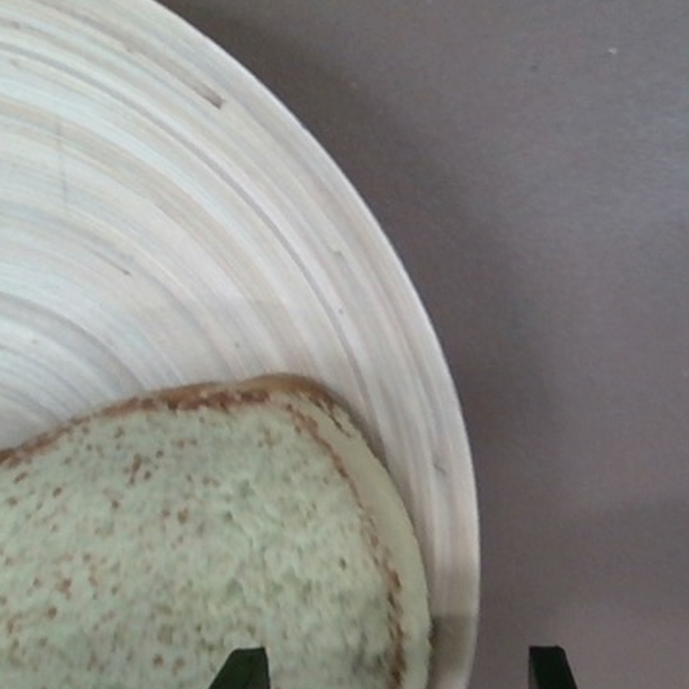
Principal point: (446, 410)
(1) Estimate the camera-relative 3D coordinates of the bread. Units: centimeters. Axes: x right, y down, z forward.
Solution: (-9.3, 4.0, 19.1)
